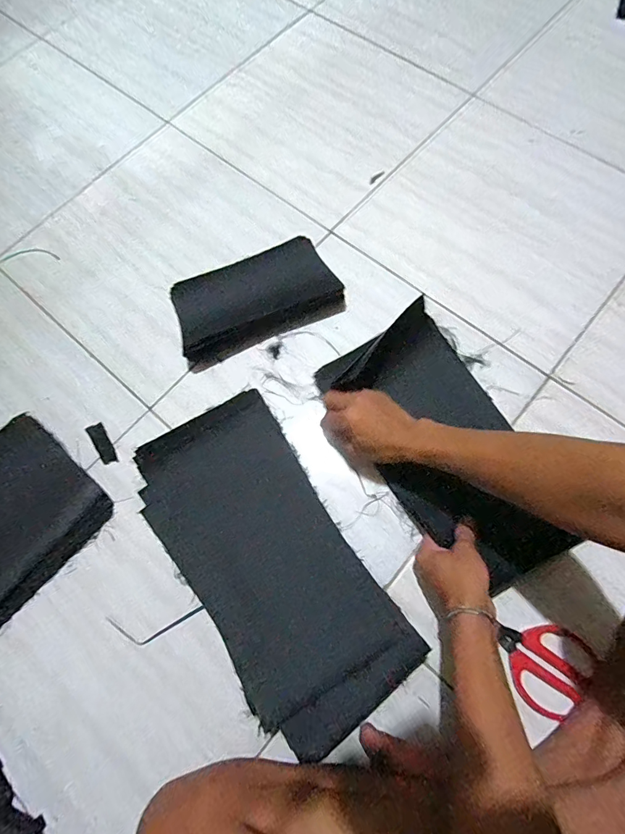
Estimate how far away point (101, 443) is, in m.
0.591
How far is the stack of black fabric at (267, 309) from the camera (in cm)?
63.0
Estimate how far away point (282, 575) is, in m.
0.504
